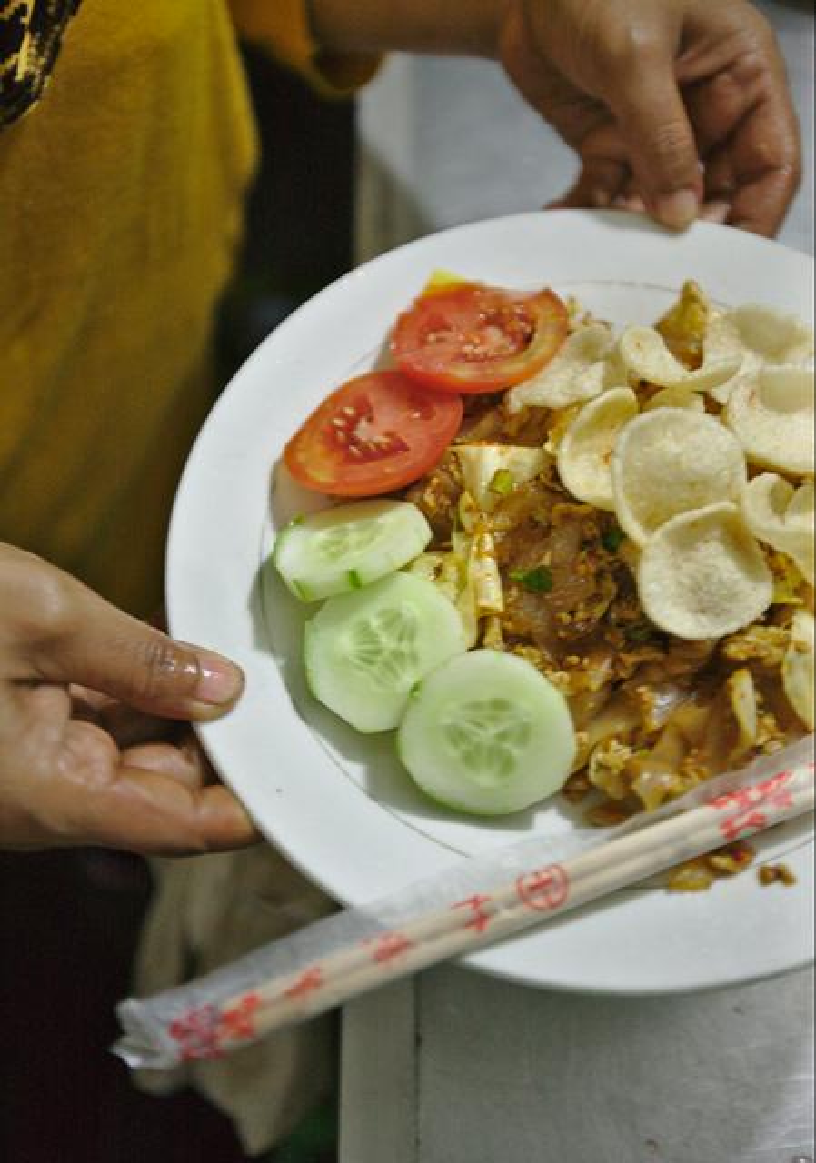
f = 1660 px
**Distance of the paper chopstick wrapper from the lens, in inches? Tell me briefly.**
Approximately 17.1 inches.

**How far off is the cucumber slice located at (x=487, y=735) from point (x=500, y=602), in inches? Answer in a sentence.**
I get 1.9 inches.

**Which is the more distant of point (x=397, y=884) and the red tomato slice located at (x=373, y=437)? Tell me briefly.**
The red tomato slice located at (x=373, y=437).

